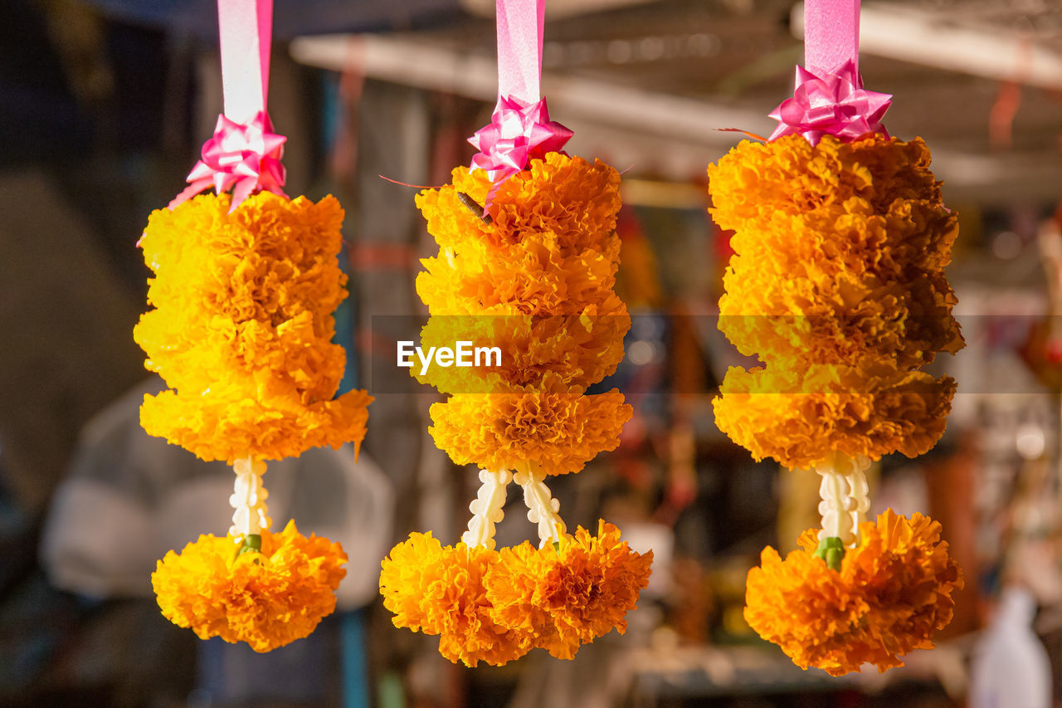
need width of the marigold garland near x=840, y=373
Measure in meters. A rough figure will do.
That'd be about 0.08 m.
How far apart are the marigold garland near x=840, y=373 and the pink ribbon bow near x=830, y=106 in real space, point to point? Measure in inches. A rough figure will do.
Roughly 3 in.
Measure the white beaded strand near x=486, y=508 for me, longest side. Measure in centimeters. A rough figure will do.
Estimated 3 cm.
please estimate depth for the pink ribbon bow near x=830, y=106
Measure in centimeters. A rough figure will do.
About 44 cm from the camera.
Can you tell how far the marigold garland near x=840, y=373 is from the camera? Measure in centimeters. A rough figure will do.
The camera is 43 cm from the marigold garland near x=840, y=373.
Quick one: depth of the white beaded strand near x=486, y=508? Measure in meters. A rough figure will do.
The white beaded strand near x=486, y=508 sits about 0.45 m away.
